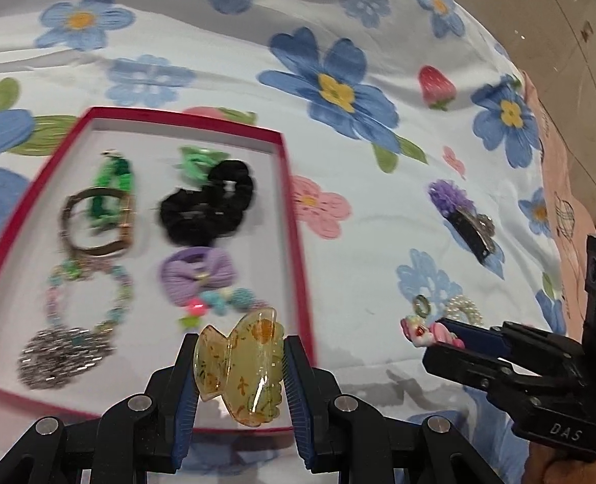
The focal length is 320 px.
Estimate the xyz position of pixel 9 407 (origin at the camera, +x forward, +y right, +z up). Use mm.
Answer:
(101, -156, -92)

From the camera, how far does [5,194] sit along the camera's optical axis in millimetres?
171

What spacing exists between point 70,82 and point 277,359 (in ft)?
1.297

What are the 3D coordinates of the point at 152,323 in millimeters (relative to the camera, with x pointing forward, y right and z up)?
(178, -90, -51)

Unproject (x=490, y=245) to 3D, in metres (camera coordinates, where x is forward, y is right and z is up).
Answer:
(0.407, 0.289, 0.001)

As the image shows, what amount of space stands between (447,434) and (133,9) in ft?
1.801

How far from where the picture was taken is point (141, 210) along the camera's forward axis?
230 millimetres

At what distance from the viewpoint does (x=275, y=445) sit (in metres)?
0.154

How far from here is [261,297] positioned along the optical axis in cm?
22.2

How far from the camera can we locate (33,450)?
4.2 centimetres

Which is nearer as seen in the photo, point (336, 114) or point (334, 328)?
point (334, 328)

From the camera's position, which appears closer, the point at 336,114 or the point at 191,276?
the point at 191,276

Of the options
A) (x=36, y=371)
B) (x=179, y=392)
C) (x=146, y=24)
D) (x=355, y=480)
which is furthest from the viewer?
(x=146, y=24)

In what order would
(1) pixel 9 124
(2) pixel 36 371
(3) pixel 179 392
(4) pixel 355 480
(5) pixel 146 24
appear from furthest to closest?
1. (5) pixel 146 24
2. (1) pixel 9 124
3. (2) pixel 36 371
4. (3) pixel 179 392
5. (4) pixel 355 480

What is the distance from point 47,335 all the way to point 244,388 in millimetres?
140

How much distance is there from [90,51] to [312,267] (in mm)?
390

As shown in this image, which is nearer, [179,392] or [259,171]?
[179,392]

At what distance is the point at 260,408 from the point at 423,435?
0.055 m

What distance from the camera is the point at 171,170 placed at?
27.2 cm

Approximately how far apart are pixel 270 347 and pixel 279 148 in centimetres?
25.9

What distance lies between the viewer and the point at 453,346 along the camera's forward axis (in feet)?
0.510

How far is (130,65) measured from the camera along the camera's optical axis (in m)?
0.320

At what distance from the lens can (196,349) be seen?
0.098 metres
